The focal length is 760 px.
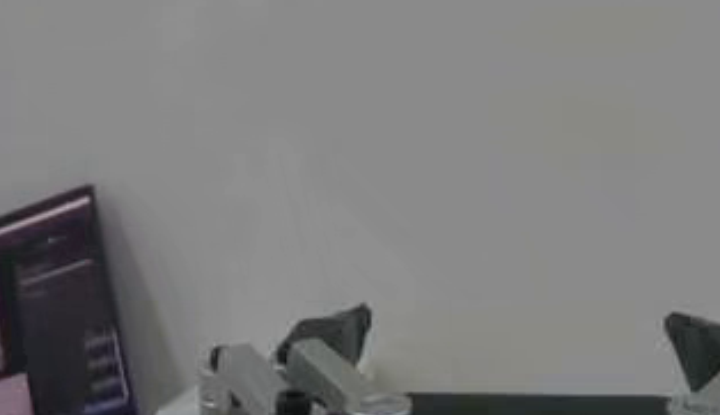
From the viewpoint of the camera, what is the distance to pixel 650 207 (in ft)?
2.062

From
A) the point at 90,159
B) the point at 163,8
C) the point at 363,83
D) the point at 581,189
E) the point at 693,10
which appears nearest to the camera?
the point at 693,10

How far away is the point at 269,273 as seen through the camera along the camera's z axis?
0.789 m

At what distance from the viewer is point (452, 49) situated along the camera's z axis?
2.204ft

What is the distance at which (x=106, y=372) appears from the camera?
820mm

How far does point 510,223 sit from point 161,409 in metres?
0.380

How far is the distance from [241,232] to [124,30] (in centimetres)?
23.8

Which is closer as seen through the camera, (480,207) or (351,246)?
(480,207)

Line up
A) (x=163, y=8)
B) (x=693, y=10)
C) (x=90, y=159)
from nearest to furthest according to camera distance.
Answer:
(x=693, y=10)
(x=163, y=8)
(x=90, y=159)

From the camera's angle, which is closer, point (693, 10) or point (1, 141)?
point (693, 10)

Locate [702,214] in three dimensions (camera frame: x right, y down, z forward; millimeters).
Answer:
(293, 7, 612)

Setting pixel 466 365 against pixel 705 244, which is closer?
pixel 705 244

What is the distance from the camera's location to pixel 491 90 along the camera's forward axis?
0.665 meters

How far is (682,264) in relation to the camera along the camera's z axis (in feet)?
2.058

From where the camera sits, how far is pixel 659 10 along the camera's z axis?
59.3 cm

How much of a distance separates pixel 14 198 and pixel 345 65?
41.4 cm

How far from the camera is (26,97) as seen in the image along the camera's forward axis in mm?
865

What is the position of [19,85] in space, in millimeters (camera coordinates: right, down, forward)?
(-357, -132, 866)

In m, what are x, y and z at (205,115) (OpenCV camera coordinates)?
(-0.150, -0.093, 0.785)

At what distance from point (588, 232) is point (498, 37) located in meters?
0.191

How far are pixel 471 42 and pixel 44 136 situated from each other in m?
0.479

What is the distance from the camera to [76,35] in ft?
2.715

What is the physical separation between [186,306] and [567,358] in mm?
395
